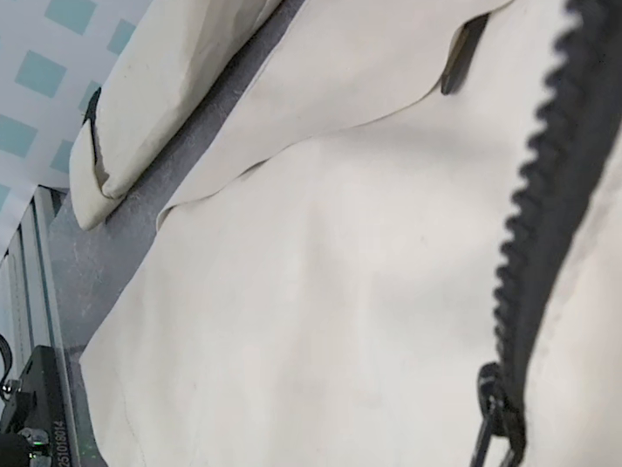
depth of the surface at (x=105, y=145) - 472 mm
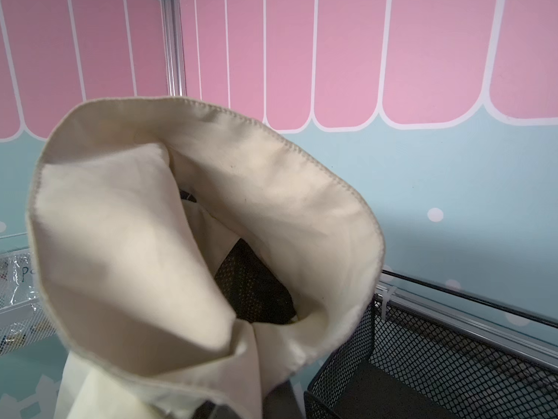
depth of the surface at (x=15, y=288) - 400 mm
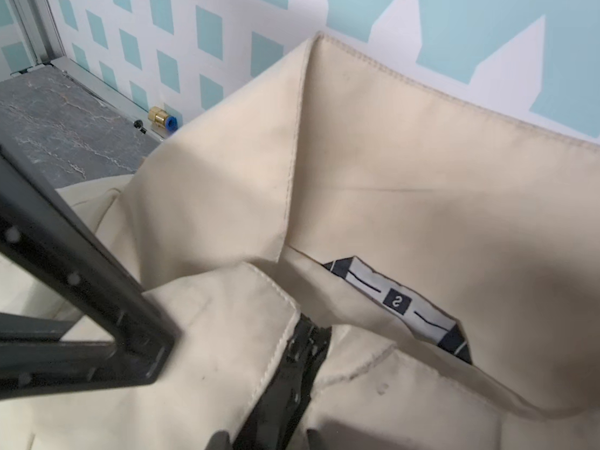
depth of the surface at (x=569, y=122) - 194 mm
